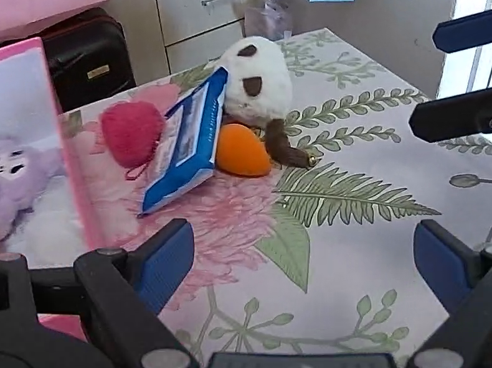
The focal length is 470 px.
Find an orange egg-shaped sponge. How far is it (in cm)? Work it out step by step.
Pixel: (241, 158)
Endpoints: (240, 177), (250, 128)
Apparent span = √((250 − 240)² + (177 − 128)²) = 50 px
Actual span ≈ 4.1 cm
Depth = focal length × actual span / apparent span = 470 × 4.1 / 50 = 38.5 cm
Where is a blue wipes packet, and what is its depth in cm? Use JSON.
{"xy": [187, 140], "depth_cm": 35.8}
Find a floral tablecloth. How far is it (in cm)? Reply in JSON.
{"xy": [357, 233], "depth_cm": 34.4}
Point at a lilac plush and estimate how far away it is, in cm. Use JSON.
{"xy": [11, 174], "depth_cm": 32.7}
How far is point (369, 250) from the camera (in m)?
0.33
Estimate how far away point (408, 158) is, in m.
0.41
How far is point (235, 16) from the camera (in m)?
1.29
